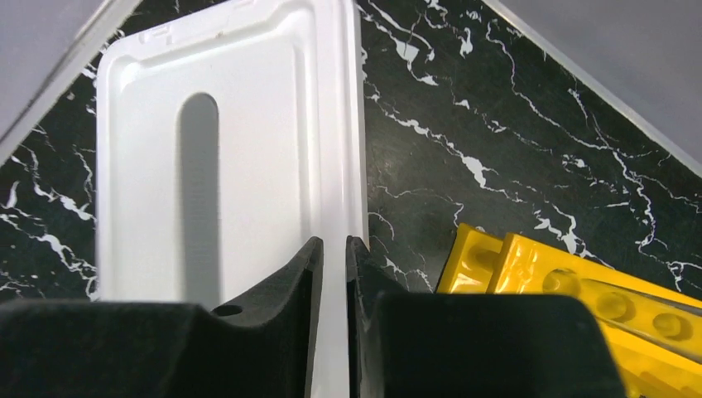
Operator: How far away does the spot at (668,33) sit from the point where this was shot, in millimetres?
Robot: 243
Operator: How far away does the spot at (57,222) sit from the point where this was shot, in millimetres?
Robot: 289
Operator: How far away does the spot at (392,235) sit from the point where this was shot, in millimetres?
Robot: 286
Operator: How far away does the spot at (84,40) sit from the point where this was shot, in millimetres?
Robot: 293
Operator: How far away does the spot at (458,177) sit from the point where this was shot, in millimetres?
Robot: 287
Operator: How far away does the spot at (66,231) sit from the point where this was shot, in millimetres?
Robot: 288
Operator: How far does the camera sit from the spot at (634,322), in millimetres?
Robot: 193
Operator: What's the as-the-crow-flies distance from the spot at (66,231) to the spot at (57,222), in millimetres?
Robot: 11
